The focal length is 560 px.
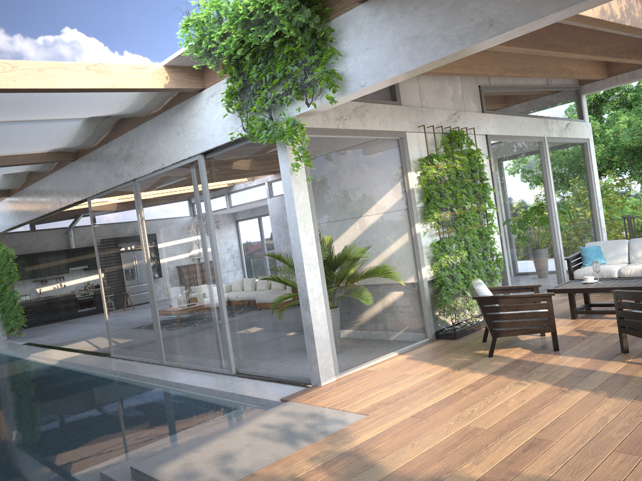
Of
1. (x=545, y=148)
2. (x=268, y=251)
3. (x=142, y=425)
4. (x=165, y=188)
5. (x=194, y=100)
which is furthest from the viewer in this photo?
(x=545, y=148)

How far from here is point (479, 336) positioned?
6.85 m

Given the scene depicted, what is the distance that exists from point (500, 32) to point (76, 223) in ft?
58.3

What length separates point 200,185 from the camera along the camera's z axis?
22.5ft

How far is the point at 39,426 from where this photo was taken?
5968 mm

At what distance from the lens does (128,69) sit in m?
5.90

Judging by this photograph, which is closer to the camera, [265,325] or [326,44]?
[326,44]

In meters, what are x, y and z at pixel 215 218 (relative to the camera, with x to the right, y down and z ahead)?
(-1.30, -0.27, 6.84)

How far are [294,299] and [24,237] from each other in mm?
15092

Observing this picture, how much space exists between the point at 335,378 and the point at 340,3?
364 centimetres

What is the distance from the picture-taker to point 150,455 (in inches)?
181

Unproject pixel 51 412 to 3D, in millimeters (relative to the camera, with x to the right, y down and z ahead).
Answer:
(-3156, 2017, 6516)

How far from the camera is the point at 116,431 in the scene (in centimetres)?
538

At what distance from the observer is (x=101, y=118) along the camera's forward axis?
803 cm

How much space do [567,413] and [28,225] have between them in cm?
1806

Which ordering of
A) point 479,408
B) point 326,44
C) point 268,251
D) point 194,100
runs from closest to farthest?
point 479,408, point 326,44, point 268,251, point 194,100

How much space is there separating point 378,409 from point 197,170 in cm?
375

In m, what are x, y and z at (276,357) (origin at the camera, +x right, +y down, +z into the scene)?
(-0.50, 1.32, 6.26)

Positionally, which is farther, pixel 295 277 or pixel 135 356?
pixel 135 356

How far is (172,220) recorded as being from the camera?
7444mm

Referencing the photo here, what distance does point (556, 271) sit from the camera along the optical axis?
9.63 m

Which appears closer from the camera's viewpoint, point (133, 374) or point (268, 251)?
point (268, 251)

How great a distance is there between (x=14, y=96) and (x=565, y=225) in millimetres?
8805
